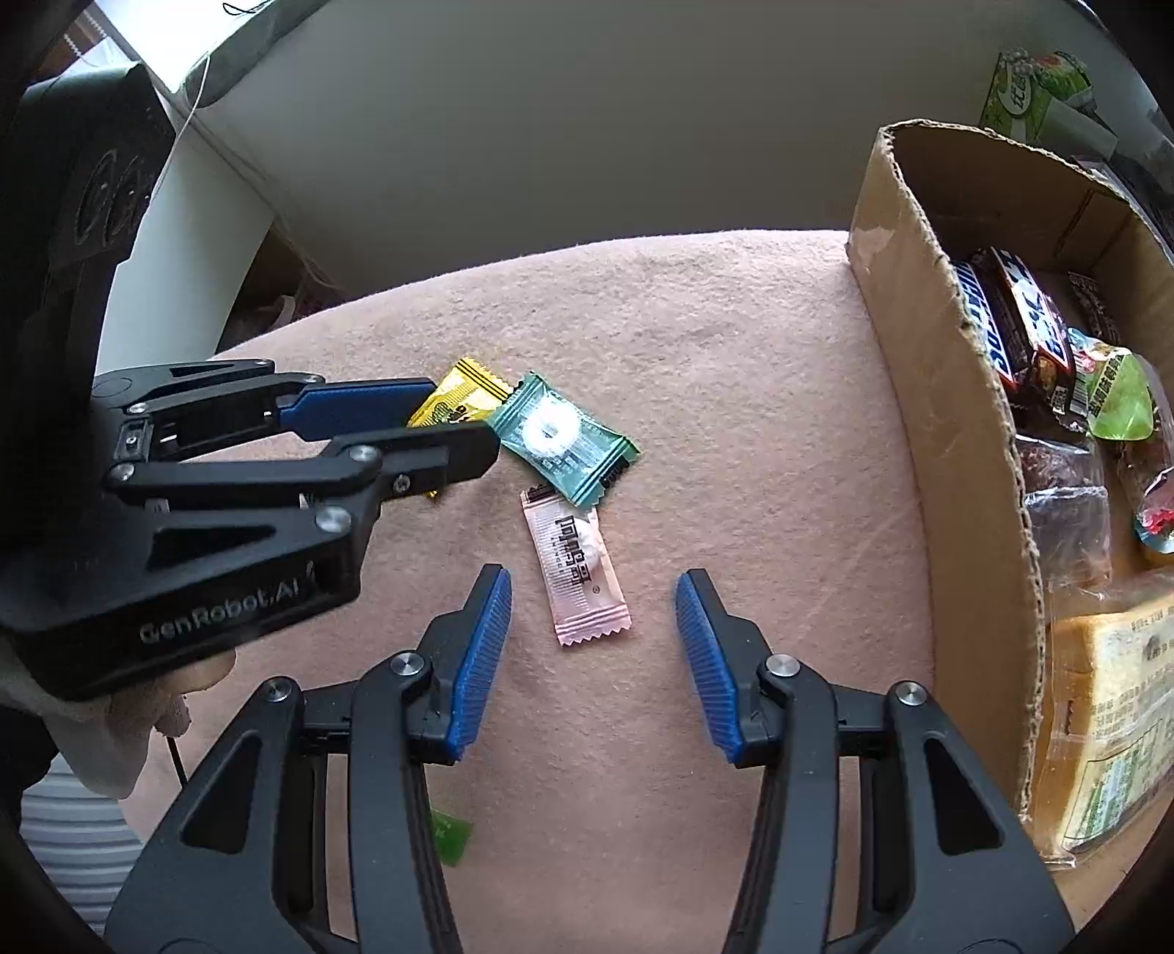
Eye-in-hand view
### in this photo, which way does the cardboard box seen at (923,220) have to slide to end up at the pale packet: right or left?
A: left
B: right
A

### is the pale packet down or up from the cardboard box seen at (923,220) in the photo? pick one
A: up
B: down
B

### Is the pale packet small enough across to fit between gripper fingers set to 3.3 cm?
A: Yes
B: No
A

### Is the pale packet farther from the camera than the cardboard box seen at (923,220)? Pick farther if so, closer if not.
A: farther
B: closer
A

